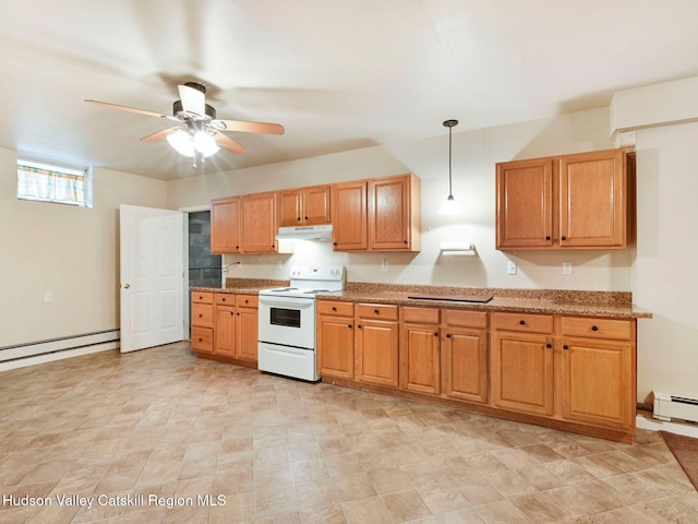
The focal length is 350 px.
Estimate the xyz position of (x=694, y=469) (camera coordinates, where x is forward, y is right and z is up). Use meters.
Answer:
(2.10, 2.09, -1.26)

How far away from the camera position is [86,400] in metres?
3.19

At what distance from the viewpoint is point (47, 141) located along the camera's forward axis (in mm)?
3805

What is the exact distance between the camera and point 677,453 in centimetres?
227

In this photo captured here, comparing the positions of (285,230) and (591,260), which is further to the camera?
(285,230)

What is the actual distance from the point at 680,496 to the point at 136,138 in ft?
17.2

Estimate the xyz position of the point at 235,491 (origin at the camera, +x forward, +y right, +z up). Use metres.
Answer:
(1.94, -0.64, -1.29)

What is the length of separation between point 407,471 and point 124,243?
185 inches

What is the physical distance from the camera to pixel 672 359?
265 cm

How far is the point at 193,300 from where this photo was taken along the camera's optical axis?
4.61m

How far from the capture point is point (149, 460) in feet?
7.37

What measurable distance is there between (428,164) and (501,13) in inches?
74.0

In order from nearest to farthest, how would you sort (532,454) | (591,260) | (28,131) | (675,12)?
(675,12) → (532,454) → (591,260) → (28,131)

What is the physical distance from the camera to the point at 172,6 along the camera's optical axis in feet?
5.88

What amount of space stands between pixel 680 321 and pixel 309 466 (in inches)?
115

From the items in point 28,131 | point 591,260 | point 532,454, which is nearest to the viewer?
point 532,454

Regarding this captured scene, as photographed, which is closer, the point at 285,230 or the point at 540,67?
the point at 540,67

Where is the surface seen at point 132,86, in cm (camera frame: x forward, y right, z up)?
(259, -162, 131)

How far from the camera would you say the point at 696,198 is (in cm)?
259

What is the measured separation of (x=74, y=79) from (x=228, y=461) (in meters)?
2.88

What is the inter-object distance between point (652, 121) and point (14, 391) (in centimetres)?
612

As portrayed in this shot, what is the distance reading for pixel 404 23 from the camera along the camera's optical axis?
1933 mm
